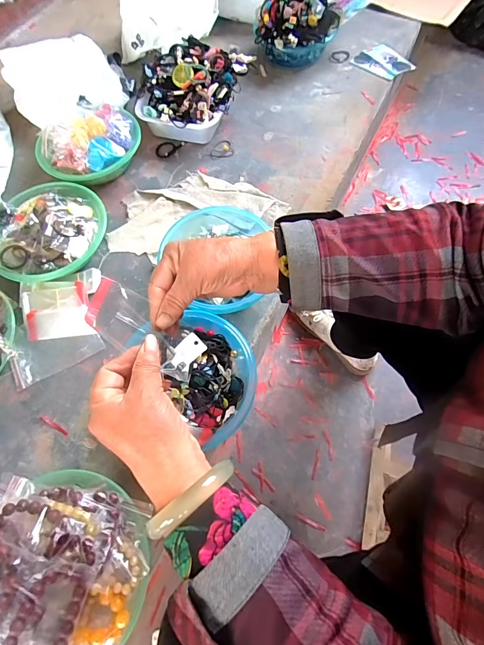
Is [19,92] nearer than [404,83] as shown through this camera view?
Yes

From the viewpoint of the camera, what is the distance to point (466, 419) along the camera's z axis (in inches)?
10.01

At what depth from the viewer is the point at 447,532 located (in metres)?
0.228

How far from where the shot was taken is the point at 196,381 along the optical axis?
578 mm

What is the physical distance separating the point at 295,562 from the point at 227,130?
90.3 cm

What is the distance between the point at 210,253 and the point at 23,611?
414mm

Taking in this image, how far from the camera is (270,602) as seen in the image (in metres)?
0.227

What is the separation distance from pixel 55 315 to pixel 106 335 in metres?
0.105

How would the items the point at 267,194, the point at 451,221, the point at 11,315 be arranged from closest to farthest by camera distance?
the point at 451,221 → the point at 11,315 → the point at 267,194

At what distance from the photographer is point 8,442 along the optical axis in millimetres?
593

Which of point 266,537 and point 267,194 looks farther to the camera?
point 267,194

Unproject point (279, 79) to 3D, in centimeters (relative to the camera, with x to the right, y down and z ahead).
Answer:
(10.6, -69.8, 95.6)

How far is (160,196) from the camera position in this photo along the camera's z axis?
2.558 feet

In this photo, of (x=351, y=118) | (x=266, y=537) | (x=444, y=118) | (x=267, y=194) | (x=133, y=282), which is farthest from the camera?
(x=444, y=118)

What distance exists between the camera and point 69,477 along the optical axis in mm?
519

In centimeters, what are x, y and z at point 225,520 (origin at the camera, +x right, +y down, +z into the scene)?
(-1.2, 13.2, 24.3)

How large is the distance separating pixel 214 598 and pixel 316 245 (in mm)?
269

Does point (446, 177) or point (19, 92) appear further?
point (446, 177)

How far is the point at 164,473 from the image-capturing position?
252mm

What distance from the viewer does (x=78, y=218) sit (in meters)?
0.680

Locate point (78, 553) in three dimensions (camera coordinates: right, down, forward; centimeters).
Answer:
(-19.7, 27.5, 42.9)

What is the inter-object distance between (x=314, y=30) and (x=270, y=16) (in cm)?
12.3

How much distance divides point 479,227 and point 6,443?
0.729 metres
